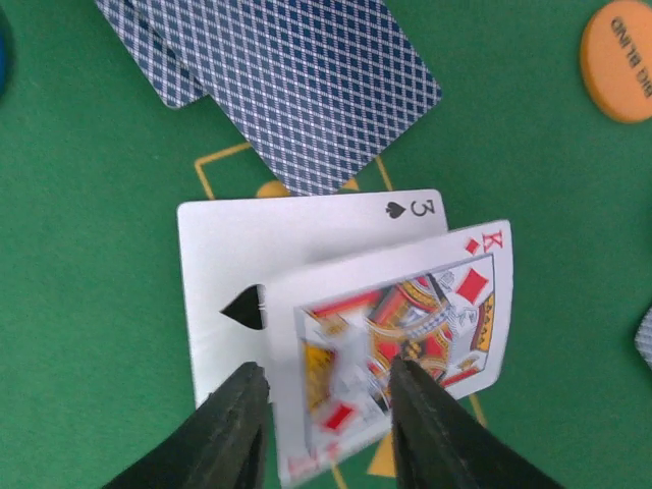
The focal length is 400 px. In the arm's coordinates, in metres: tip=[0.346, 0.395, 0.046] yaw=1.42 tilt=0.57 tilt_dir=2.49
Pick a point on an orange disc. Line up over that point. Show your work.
Orange disc: pixel (618, 46)
Spot straight below the gripper: (315, 369)
Offset right in the image ≈ 0.128 m
Offset up in the image ≈ 0.115 m
Image right, in the arm's axes = (cos(yaw), sin(yaw)) = (cos(1.42), sin(1.42)) = (0.150, 0.989)
Image up, in the arm's axes = (-sin(yaw), cos(yaw)) = (-0.989, 0.150)
Move = offset right * image right + offset up * image up = 0.128 * (0.150, 0.989) + 0.115 * (-0.989, 0.150) = (-0.095, 0.144) m
Goal = tip + move = (0.346, 0.395) + (-0.095, 0.144) = (0.251, 0.539) m
Distance to move = sqrt((-0.095)^2 + 0.144^2) = 0.173 m
Lined up to begin with (within 0.02 m)? 0.173 >= 0.02, so no
